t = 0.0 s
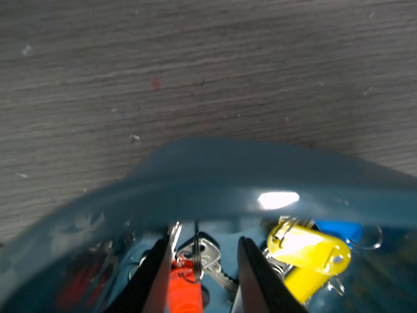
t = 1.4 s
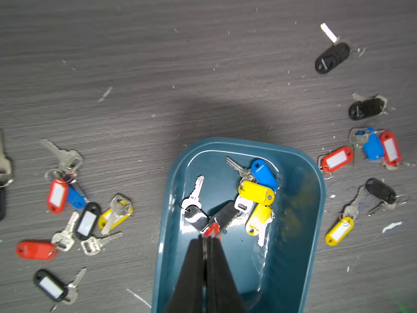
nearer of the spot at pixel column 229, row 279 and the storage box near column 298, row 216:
The spot at pixel column 229, row 279.
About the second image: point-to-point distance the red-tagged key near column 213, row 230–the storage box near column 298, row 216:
4.1 inches.
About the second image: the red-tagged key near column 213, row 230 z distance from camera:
9.1 inches.
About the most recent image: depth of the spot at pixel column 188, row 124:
8.8 inches.
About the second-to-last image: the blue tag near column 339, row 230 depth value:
4.0 inches.
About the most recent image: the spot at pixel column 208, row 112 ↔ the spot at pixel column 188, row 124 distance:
1.2 inches.
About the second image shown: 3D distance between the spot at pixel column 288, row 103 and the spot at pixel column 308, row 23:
3.8 inches.
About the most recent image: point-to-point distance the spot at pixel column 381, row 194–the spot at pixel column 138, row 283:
14.5 inches.
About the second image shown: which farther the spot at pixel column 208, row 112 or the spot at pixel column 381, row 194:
The spot at pixel column 381, row 194.
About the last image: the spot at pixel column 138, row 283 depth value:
9.6 inches.
